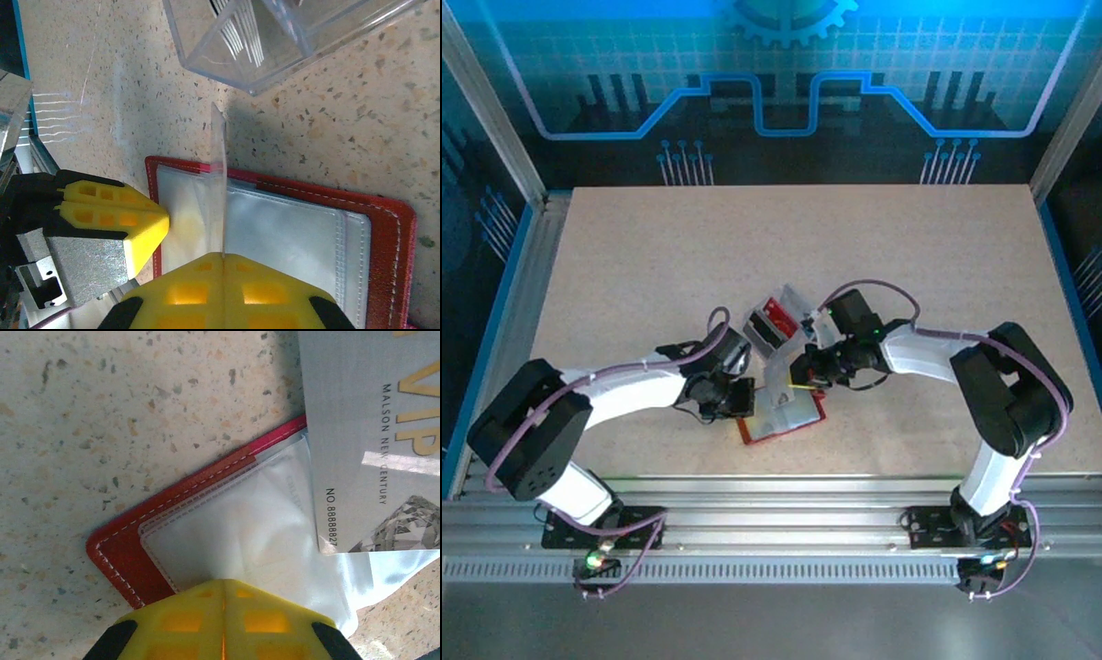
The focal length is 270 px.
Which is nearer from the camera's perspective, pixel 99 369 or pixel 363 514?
pixel 99 369

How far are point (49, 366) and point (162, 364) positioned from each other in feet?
0.088

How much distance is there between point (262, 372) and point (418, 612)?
179 millimetres

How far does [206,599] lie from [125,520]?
3.3cm

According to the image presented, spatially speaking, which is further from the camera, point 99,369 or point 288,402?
point 288,402

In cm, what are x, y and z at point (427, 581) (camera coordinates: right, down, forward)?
(12.4, 5.2, 15.8)

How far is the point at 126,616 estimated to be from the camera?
0.066m

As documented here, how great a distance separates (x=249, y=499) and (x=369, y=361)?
0.053 m

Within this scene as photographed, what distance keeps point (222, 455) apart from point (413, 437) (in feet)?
0.194

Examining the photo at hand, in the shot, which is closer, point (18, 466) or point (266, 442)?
point (18, 466)

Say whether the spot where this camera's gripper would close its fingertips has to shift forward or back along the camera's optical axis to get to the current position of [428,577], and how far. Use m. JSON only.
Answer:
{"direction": "forward", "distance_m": 0.064}

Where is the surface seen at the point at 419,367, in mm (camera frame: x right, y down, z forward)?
(55, -35, 73)

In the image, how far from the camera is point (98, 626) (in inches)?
3.47

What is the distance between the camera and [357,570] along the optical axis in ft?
0.389

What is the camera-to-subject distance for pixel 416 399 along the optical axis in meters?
0.076

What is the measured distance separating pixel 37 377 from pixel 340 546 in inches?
4.37

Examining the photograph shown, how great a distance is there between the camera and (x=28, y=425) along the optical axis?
0.065 m

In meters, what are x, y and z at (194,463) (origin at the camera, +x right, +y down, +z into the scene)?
(-0.008, -0.010, 0.083)

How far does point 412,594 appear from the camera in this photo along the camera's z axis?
15.7cm

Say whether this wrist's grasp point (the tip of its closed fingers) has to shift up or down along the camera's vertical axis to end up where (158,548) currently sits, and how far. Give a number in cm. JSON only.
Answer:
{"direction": "up", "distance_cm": 1.8}

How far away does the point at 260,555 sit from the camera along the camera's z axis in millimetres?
96

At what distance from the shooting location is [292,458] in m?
0.089

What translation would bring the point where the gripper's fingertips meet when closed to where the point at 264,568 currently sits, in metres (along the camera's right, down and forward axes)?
(0.015, -0.007, 0.005)

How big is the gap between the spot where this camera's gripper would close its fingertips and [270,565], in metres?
0.020

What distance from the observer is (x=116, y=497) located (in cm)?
7.8
